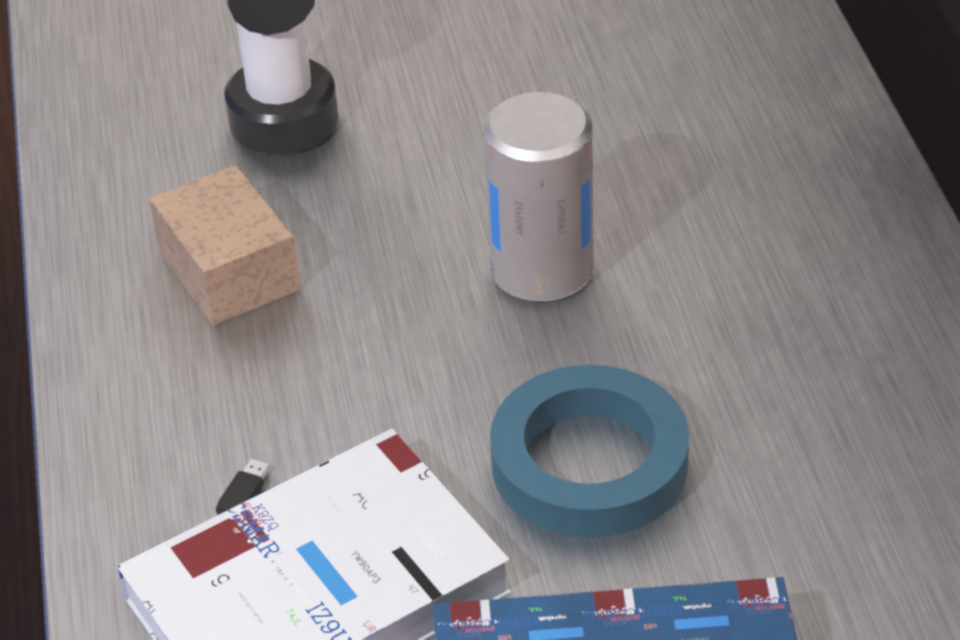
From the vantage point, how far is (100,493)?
1.25m

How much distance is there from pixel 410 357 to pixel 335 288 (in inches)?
3.23

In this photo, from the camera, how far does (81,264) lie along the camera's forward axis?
1393mm

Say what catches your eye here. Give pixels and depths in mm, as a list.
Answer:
- book (322, 558): 1165 mm
- box (225, 244): 1330 mm

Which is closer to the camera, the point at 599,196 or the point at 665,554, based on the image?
the point at 665,554

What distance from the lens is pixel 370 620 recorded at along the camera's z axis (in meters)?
1.13

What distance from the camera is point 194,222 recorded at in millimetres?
1347

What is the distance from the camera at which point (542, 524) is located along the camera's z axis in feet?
3.97

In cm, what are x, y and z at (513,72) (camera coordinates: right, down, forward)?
(2.4, -17.7, 152.5)

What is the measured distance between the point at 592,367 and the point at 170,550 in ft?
0.90

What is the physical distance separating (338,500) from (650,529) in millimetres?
178

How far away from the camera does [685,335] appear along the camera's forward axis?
4.335 feet

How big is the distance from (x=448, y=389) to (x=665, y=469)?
15.8cm

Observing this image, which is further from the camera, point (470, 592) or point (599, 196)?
point (599, 196)

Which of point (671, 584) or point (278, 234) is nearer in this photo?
point (671, 584)

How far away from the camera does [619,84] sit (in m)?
1.51

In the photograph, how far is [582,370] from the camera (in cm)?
126.9

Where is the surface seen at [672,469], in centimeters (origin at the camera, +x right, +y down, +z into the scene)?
(10.9, 8.5, 120.8)
